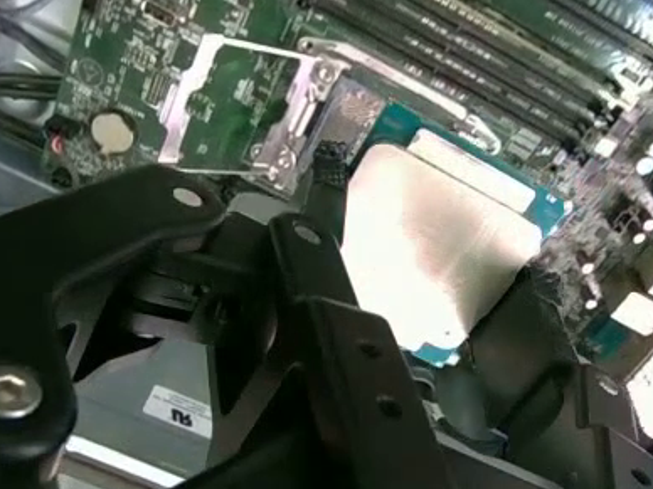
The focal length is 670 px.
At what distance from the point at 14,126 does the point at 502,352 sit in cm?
30.4

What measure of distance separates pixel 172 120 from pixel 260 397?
0.639 feet

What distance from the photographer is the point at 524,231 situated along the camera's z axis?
13.9 centimetres

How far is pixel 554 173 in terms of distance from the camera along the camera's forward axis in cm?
31.3

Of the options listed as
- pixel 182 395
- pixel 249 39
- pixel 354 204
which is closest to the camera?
pixel 354 204

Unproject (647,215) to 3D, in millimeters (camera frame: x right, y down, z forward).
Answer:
(155, -14, 314)

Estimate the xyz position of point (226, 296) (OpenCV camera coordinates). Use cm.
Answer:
(-1.6, 0.8, 10.6)

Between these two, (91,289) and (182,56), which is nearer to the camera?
(91,289)

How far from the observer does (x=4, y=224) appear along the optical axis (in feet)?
0.283

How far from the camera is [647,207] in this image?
31.3cm

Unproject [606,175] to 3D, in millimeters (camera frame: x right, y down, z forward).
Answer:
(133, -33, 310)

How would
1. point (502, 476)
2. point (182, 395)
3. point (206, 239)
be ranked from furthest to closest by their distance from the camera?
point (182, 395), point (206, 239), point (502, 476)

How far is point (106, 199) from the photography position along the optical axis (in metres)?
0.099

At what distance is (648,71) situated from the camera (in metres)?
0.284

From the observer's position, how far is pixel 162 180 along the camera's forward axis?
0.357 ft

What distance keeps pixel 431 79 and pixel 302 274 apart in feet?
0.728

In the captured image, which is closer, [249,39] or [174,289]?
[174,289]

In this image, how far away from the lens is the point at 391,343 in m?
0.088

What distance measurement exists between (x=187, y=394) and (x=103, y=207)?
0.189 meters

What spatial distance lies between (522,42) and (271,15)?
0.109 metres

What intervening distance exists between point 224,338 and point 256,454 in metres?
0.037

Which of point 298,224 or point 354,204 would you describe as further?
point 354,204

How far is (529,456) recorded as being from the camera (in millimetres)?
110
